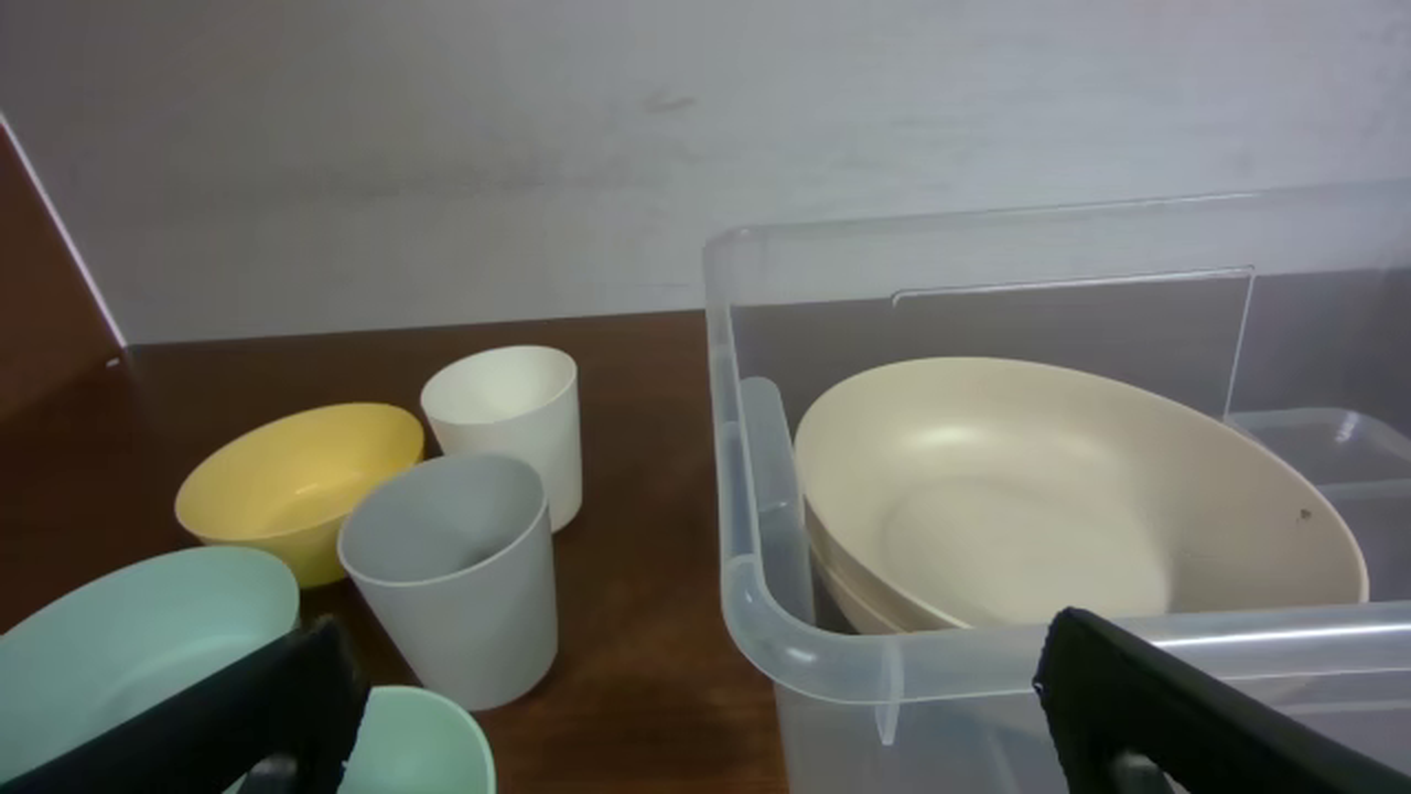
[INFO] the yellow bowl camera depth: 39.7 centimeters
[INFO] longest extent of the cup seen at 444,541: 10.0 centimeters
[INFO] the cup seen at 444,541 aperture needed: 6.7 centimeters
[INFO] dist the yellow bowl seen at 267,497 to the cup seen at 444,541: 16.8 centimeters
